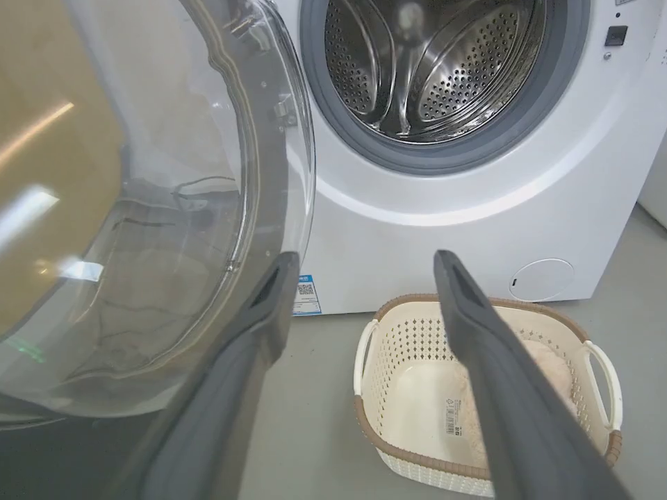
Q: Estimate how far from the lens pixel (327, 175) is. Use inches.
A: Around 20.2 inches.
Q: depth from camera for pixel (595, 80)
Use inches.
A: Pixel (595, 80) sits about 15.0 inches away.
Q: I need the actual distance from pixel (603, 89) to pixel (578, 339), not the on-screen one. Use inches.
A: roughly 13.2 inches
Q: So how far away from us is pixel (603, 89) in this picture? Use inches.
A: About 15.2 inches.
Q: Pixel (324, 244) or pixel (578, 339): which one is farther away from the camera?
A: It would be pixel (324, 244).
Q: how far away is pixel (327, 175) from pixel (324, 244)
Use inches.
A: About 4.8 inches, straight-line.
